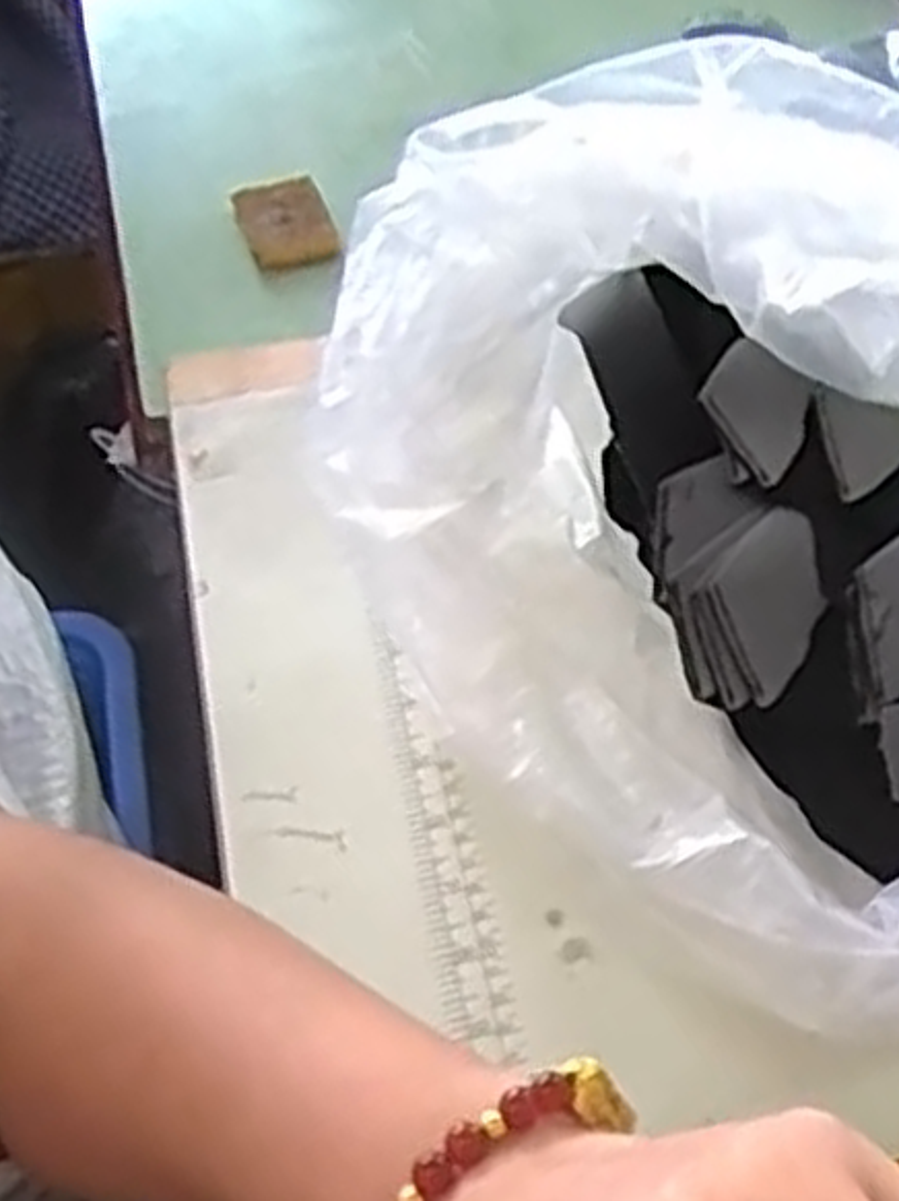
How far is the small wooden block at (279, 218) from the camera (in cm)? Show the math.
Edge pixels: (241, 234), (328, 207)
Actual size ≈ 5.0 cm
Size in pixels = sqrt((328 - 241)^2 + (234 - 207)^2) = 91 px
Focal length ≈ 1480 px
Distance from the camera = focal length * actual size / size in pixels = 1480 * 5.0 / 91 = 81.3 cm
